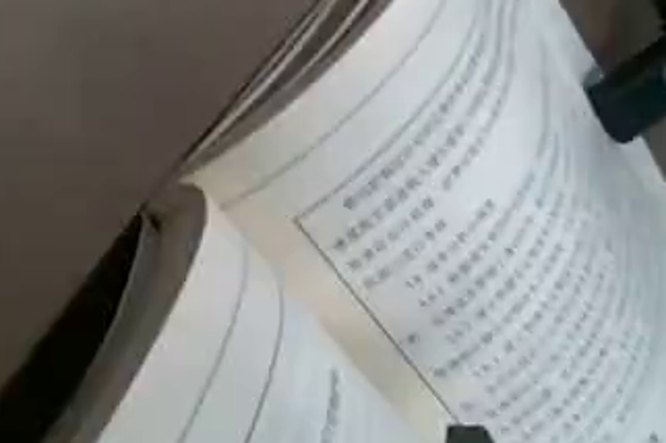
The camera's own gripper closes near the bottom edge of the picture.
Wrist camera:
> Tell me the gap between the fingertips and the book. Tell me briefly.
6.7 centimetres.
